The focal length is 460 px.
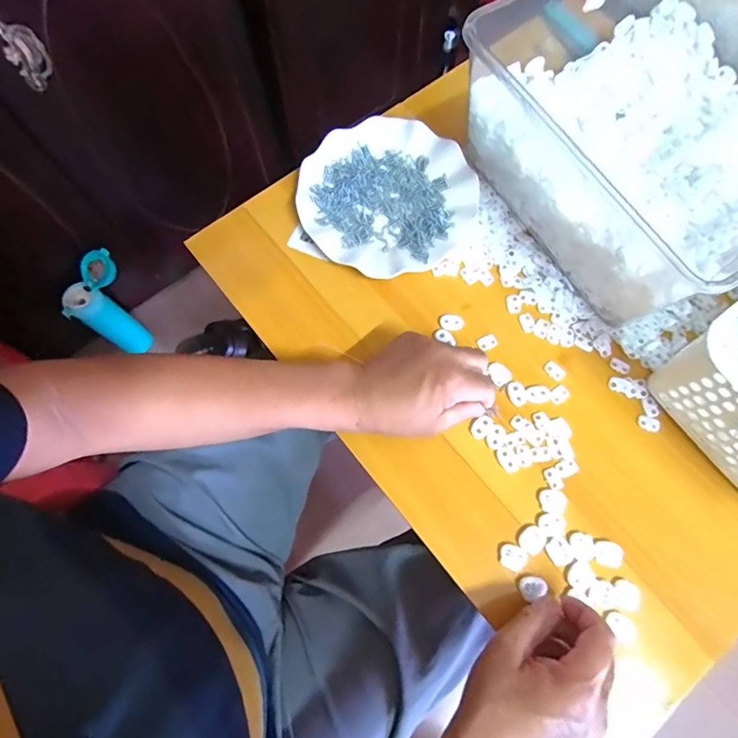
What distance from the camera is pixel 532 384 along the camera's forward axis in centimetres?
43.8

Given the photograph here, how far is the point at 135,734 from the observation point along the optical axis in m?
0.251

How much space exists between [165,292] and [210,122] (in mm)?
368

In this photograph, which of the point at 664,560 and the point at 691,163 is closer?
the point at 664,560

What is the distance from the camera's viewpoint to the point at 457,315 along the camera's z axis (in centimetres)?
45.8

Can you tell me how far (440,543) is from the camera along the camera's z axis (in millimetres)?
408

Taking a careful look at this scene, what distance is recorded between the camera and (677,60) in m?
0.485

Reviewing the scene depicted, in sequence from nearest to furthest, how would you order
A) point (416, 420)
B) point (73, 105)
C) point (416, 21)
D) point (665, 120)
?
point (416, 420)
point (665, 120)
point (73, 105)
point (416, 21)

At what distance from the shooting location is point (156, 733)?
262 millimetres

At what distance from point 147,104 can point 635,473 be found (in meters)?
0.788

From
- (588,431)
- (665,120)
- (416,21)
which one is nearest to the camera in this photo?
(588,431)

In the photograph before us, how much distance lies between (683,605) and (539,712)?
171mm

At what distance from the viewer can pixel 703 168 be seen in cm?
45.3

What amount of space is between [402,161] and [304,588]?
0.477 m

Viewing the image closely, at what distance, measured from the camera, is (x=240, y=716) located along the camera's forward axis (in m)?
0.345

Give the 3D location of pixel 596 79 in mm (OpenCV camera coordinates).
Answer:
(244, -312, 495)

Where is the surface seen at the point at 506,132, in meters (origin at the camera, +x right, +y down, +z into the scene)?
(0.129, -0.221, 0.431)

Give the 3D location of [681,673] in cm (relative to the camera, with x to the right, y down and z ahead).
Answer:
(24.3, 23.7, 35.9)

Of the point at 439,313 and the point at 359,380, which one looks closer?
the point at 359,380

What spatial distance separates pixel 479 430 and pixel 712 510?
0.211 meters

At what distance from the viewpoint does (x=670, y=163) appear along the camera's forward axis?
460 mm

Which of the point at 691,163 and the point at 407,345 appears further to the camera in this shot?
the point at 691,163

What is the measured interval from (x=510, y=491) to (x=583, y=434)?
8.7 centimetres
